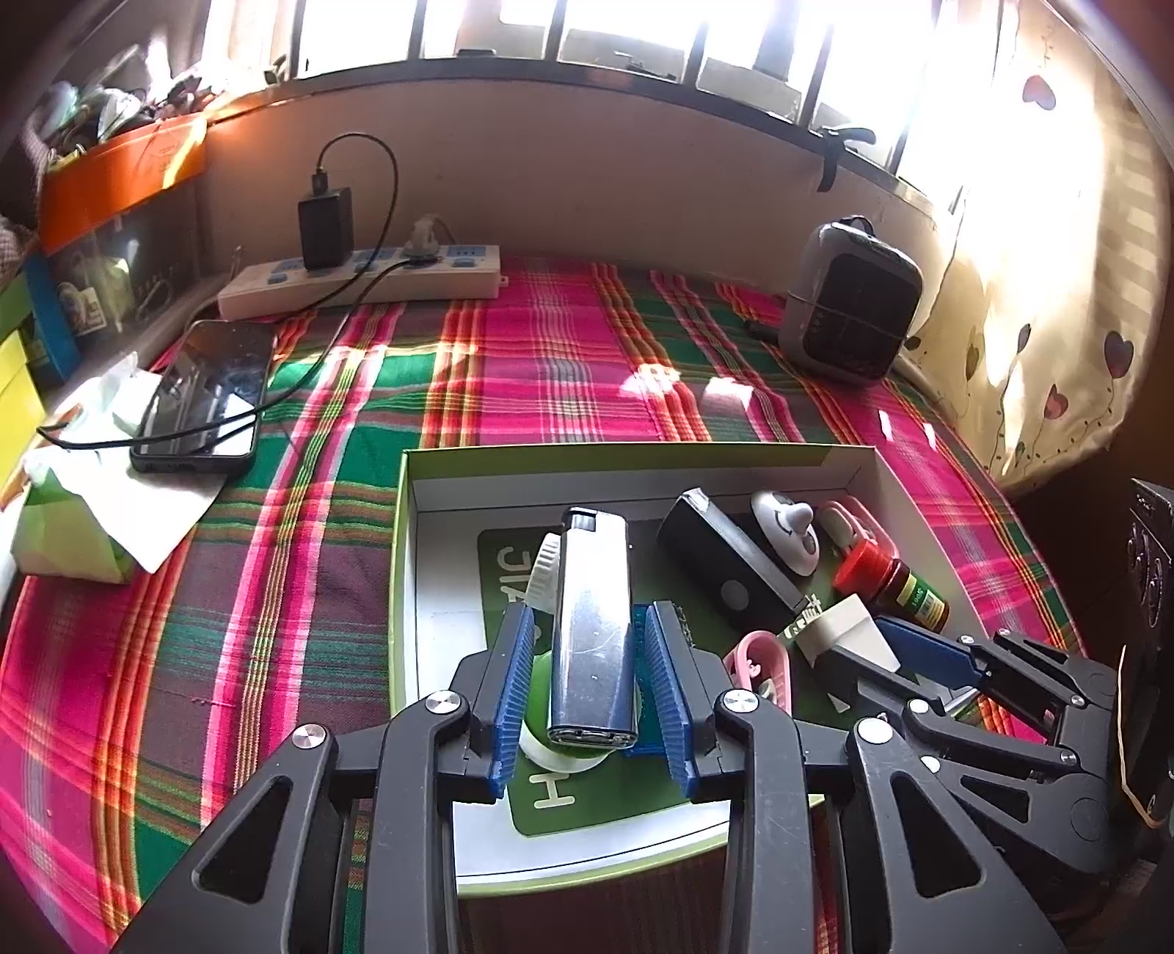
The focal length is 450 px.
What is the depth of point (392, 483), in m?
0.19
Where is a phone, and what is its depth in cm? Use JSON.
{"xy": [218, 372], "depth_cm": 20.1}
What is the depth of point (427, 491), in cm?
17.5
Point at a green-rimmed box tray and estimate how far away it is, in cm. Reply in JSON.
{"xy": [475, 514], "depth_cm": 18.7}
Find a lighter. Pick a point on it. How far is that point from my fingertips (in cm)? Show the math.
Where the fingertips would meet: pixel (584, 616), depth ≈ 13.1 cm
Lighter: pixel (593, 680), depth ≈ 10.6 cm
Forward = object depth - fingertip depth = 10.6 - 13.1 = -2.5 cm
Right of the fingertips ≈ 0.2 cm
Down from the fingertips ≈ 1.0 cm
Distance = √(forward² + right² + down²) = √((-2.5)² + 0.2² + 1.0²) = 2.7 cm
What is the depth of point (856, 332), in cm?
30.8
